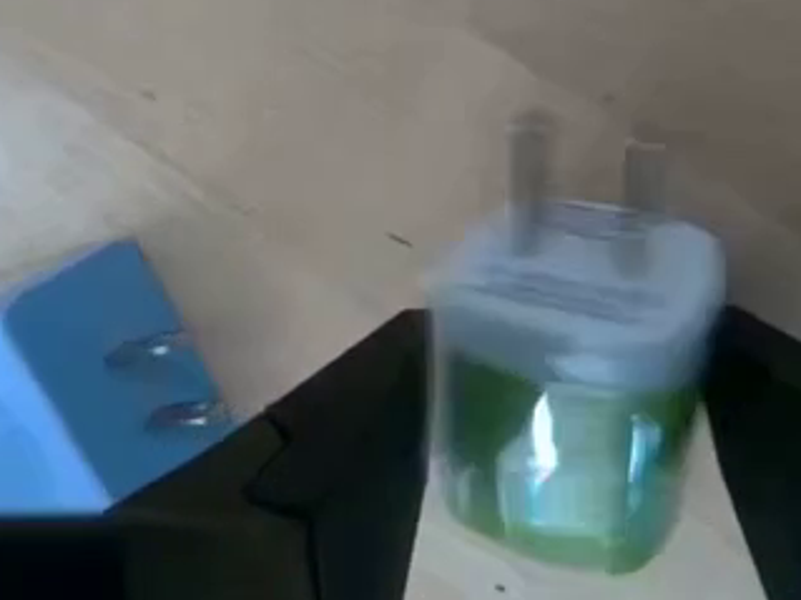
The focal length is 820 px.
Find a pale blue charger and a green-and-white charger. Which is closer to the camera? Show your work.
Pale blue charger: at (31, 390), depth ≈ 11.7 cm
Green-and-white charger: at (573, 390), depth ≈ 8.8 cm
Compare the depths: 8.8 < 11.7
Closer to the camera: green-and-white charger
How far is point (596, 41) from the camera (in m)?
0.09
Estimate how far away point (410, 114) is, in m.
0.11
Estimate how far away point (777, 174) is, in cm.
9.2
